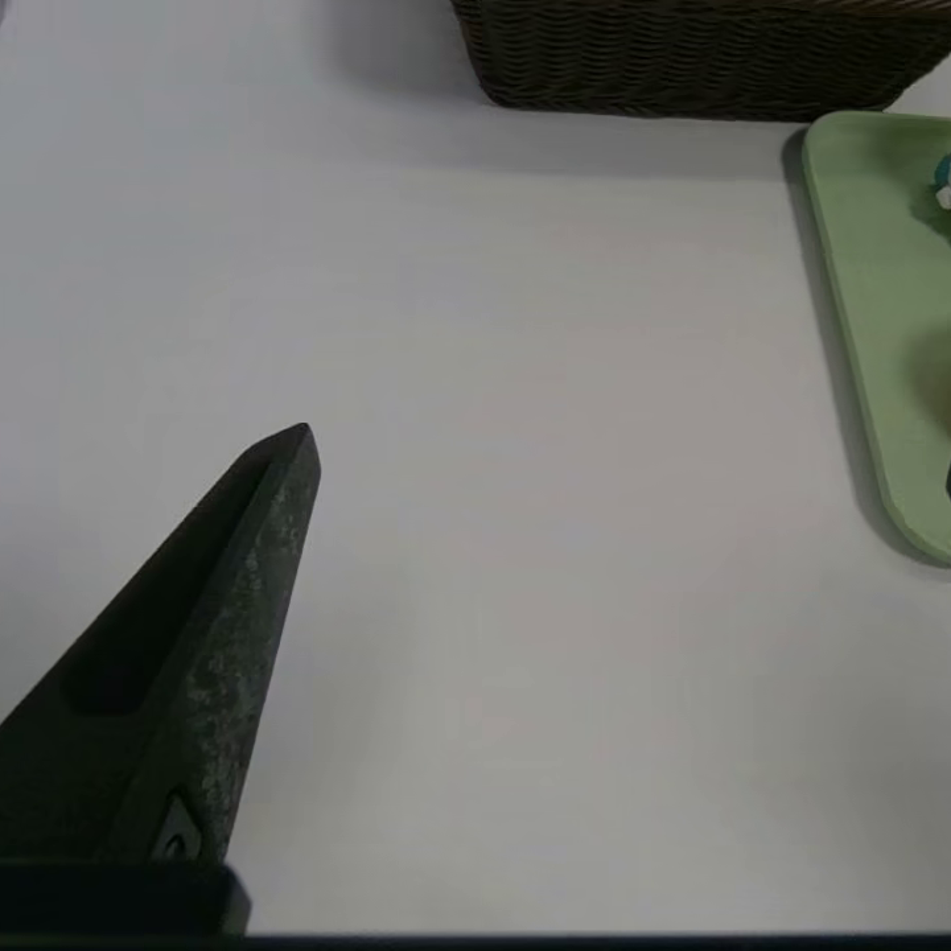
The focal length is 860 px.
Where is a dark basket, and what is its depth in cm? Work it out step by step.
Location: (793, 61)
Edge pixels: (473, 60), (939, 60)
Apparent size = 939 − 473 = 466 px
Physical size ≈ 23.7 cm
Distance = focal length × physical size ÷ apparent size = 860 × 23.7 ÷ 466 = 43.7 cm
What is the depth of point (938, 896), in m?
0.292
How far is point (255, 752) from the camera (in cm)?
29.3
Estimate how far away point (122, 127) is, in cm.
42.2
